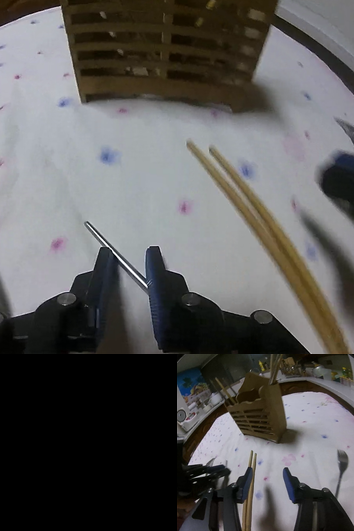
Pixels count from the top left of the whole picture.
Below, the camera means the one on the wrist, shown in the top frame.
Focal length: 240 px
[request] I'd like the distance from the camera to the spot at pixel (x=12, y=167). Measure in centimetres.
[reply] 13.8 centimetres
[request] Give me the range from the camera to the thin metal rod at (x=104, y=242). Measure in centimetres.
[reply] 12.3 centimetres
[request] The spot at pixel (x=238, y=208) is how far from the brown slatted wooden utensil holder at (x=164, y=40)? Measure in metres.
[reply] 0.123 metres
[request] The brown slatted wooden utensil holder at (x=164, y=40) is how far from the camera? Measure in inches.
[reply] 5.9 inches
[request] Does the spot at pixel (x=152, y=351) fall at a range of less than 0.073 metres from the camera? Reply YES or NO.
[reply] NO
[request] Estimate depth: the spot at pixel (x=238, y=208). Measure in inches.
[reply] 5.9 inches
